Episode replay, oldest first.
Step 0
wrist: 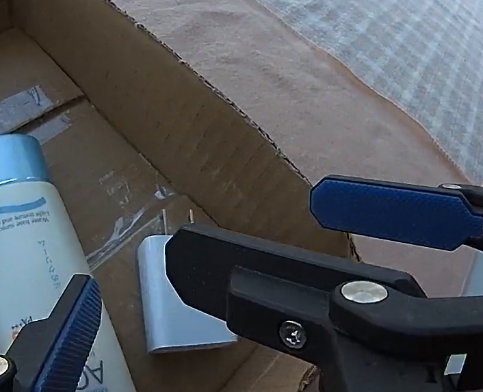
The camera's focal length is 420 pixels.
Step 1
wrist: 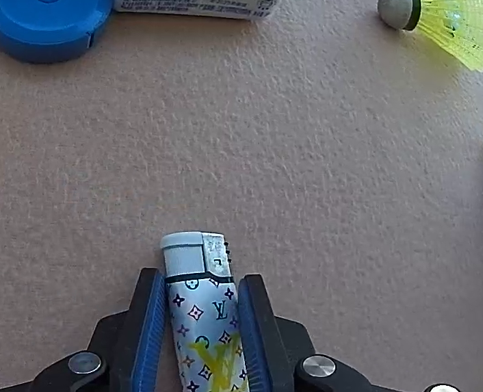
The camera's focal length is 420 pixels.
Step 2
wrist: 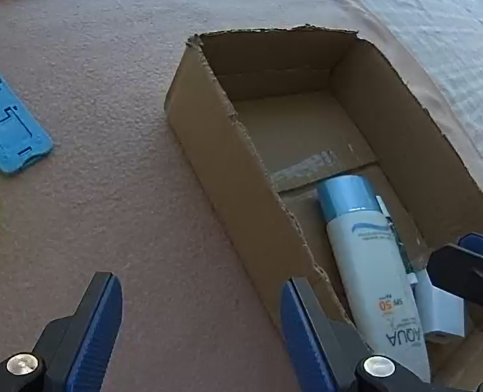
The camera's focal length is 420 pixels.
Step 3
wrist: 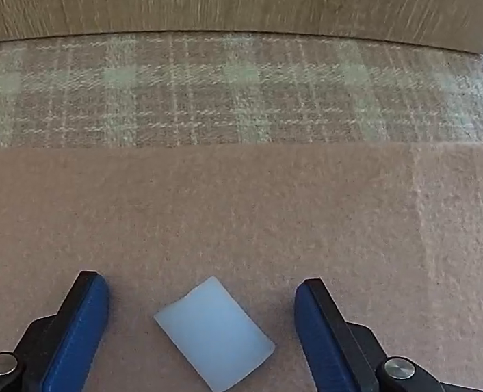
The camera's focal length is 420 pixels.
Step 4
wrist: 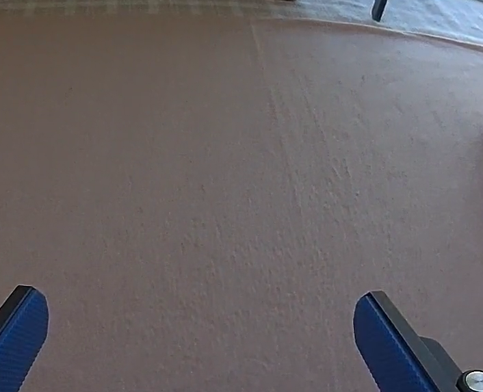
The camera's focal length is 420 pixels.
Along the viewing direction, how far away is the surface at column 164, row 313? 24.7 cm.
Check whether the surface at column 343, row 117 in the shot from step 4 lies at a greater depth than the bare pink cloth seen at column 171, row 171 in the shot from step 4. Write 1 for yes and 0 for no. 1
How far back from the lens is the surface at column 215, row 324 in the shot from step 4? 24.9 cm.
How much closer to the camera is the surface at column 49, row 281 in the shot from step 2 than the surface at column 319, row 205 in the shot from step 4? 12.4 cm.
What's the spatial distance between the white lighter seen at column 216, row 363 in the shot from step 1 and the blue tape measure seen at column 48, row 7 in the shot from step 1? 13.1 cm.
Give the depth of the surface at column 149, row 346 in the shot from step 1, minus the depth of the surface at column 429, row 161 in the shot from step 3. -6.5 cm.
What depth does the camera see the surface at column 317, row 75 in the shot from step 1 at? 18.8 cm.
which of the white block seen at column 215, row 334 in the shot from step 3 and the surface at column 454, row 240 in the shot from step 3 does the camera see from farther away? The surface at column 454, row 240 in the shot from step 3.
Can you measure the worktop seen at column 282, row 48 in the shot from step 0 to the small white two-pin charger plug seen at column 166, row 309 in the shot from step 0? 23.4 cm.
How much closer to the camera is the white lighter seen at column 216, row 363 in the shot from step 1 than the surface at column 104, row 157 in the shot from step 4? 19.2 cm.
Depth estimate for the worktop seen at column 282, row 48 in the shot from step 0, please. 31.6 cm.
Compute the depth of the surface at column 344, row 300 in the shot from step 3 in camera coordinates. 12.9 cm.
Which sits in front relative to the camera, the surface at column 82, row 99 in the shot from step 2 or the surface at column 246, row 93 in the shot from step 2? The surface at column 82, row 99 in the shot from step 2.
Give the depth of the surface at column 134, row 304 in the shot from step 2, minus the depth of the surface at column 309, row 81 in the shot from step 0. -10.5 cm.
